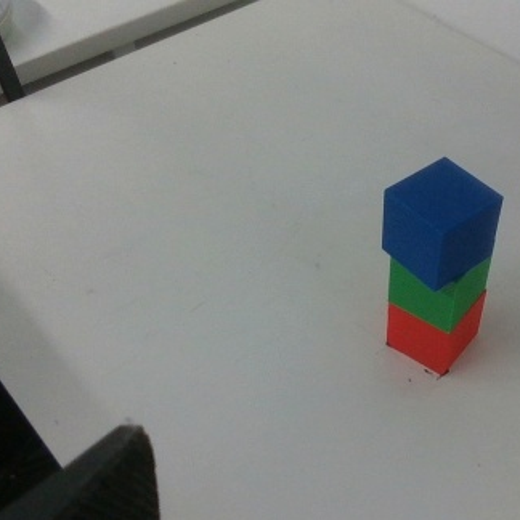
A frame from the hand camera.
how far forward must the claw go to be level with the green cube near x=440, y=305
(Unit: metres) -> 0.336
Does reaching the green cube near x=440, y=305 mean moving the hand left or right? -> right
